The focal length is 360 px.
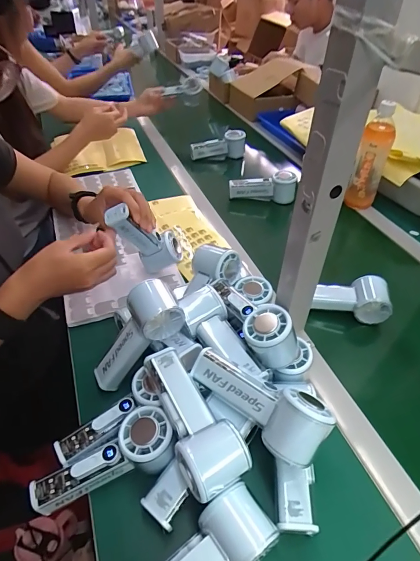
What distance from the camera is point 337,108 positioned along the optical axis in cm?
33.0

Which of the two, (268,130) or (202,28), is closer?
(268,130)

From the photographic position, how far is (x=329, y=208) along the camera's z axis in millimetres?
409

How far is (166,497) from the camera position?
14.30 inches

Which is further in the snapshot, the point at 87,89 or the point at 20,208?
the point at 87,89

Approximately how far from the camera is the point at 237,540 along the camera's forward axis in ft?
1.055

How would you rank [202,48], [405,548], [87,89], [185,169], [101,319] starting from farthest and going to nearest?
[202,48], [87,89], [185,169], [101,319], [405,548]

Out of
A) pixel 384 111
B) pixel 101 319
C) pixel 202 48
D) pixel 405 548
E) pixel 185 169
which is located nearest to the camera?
pixel 405 548

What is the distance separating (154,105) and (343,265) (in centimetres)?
75.8

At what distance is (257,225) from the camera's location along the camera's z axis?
0.919 metres

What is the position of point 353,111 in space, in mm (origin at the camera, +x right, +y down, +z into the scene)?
(132, -154, 334)

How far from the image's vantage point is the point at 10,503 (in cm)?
87.0

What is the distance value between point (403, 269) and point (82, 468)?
2.810ft

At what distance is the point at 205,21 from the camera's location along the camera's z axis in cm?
228.3

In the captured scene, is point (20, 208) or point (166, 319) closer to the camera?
point (166, 319)

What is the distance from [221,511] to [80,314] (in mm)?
360

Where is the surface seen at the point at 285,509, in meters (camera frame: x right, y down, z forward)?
(0.075, 0.225, 0.358)

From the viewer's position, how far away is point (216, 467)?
13.38 inches

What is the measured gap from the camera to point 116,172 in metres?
0.950

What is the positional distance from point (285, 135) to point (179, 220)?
2.354ft

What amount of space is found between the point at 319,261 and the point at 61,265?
1.067 ft

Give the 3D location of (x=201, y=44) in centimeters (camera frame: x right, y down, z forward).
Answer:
(-5.0, -131.8, 203.4)

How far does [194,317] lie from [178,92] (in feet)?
2.986
